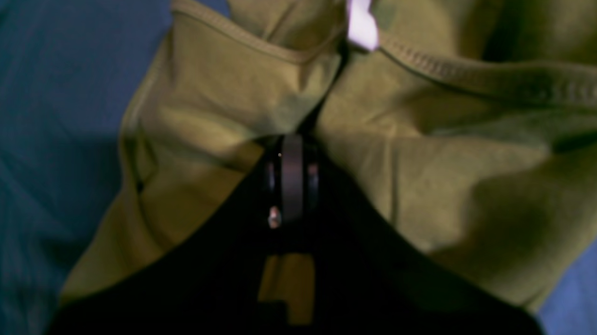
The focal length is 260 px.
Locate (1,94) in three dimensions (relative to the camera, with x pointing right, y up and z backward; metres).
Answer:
(-0.235, 0.058, -0.200)

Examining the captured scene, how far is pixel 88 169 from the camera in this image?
169mm

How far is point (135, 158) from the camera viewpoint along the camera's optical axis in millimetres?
144

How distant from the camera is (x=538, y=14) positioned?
0.343ft

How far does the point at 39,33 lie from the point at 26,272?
0.18m

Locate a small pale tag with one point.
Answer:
[361,23]

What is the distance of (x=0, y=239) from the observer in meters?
0.18

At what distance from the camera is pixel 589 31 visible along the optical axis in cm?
9.8

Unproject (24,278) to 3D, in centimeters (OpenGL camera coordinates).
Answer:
(-18.7, -7.6, -17.2)

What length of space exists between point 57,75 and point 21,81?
0.133 feet

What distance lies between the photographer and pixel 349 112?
11.6 cm

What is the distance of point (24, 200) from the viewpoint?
0.18 m

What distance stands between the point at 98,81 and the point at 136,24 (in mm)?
47

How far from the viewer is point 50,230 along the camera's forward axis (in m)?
0.17

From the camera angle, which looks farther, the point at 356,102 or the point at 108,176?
the point at 108,176

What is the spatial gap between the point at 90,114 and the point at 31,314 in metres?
0.14

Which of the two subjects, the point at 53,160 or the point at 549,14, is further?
the point at 53,160
